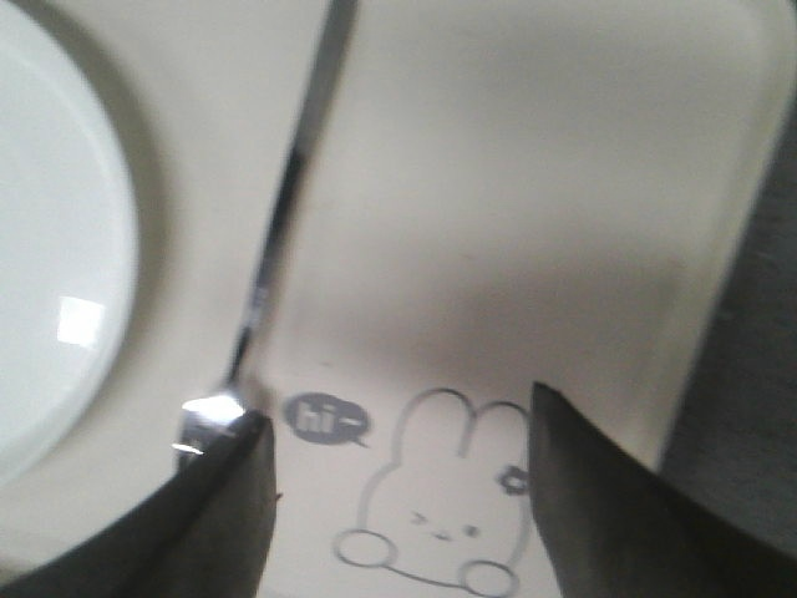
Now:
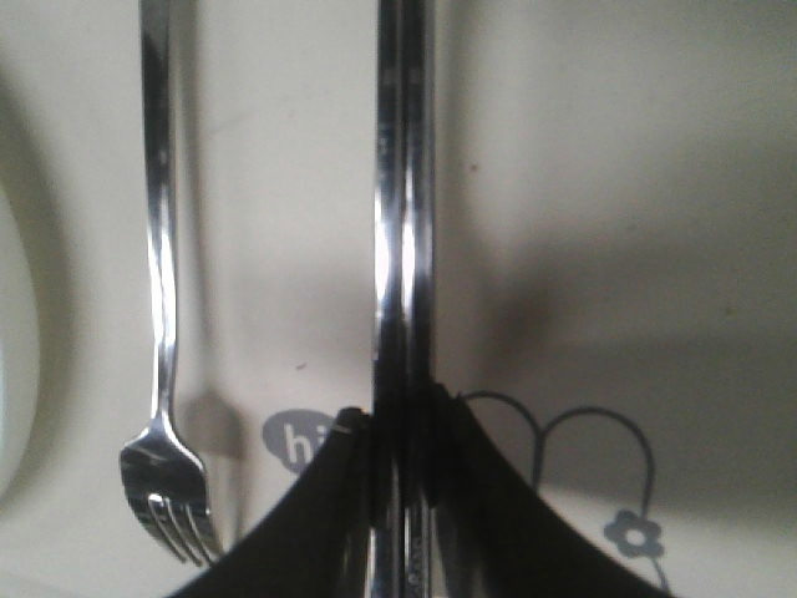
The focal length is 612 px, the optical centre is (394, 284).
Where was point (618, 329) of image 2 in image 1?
[527, 357]
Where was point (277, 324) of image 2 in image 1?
[317, 333]
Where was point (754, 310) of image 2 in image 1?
[595, 354]
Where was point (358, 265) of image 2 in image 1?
[381, 302]
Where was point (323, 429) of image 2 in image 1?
[330, 407]
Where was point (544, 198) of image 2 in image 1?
[498, 279]
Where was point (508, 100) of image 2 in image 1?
[487, 223]
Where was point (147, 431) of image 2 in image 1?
[215, 396]
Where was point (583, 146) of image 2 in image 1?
[522, 254]
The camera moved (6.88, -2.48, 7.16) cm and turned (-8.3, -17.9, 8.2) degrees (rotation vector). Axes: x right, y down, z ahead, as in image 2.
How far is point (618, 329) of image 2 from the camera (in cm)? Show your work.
In image 1: (527, 357)
Lens distortion: small
Corrected for the turn = (527, 357) rotated by (8.3, 17.9, -8.2) degrees = (752, 234)
Shift in x = 752 - 618 = 134 px
Pixels from centre = 752 - 394 = 358 px
Depth = (focal length · move right - pixels from centre · move ahead) / shift = (612 · 6.88 - 358 · 7.16) / 134 = (4210.56 - 2563.28) / 134 = 1647.28 / 134 = 12.3 cm
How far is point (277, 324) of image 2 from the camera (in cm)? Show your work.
In image 1: (317, 333)
Lens distortion: small
Corrected for the turn = (317, 333) rotated by (8.3, 17.9, -8.2) degrees = (511, 240)
Shift in x = 511 - 277 = 234 px
Pixels from centre = 511 - 394 = 117 px
Depth = (focal length · move right - pixels from centre · move ahead) / shift = (612 · 6.88 - 117 · 7.16) / 234 = (4210.56 - 837.72) / 234 = 3372.84 / 234 = 14.4 cm
